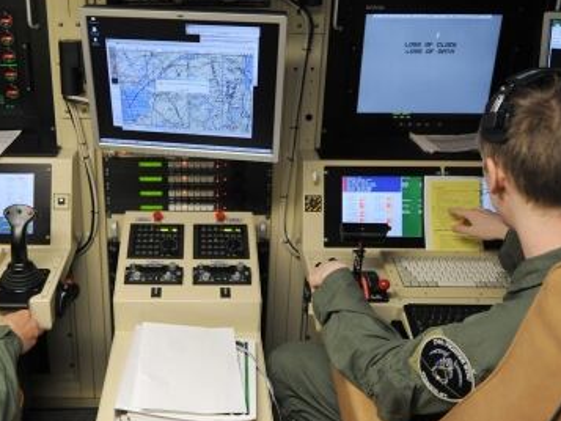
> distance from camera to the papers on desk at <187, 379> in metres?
1.42
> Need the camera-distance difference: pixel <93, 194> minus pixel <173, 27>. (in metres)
0.28
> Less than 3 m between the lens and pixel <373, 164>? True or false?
True.
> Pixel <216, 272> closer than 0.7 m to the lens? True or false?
False.
